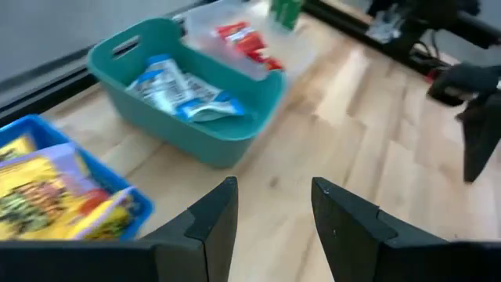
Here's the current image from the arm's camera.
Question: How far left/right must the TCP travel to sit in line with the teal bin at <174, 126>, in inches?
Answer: left: 3.6 inches

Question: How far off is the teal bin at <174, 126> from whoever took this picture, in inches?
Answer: 10.2 inches

